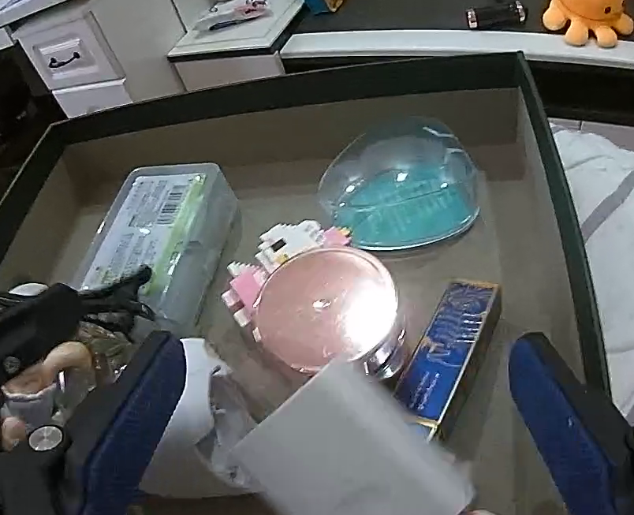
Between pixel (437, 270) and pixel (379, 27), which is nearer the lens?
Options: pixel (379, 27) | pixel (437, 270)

pixel (437, 270)

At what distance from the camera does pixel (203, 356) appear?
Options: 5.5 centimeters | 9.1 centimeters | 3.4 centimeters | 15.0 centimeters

15.0 centimeters

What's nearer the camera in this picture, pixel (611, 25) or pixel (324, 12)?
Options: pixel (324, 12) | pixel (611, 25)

pixel (611, 25)

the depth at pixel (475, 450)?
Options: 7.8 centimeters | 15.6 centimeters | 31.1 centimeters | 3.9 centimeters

15.6 centimeters

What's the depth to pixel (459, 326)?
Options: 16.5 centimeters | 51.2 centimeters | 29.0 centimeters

16.5 centimeters

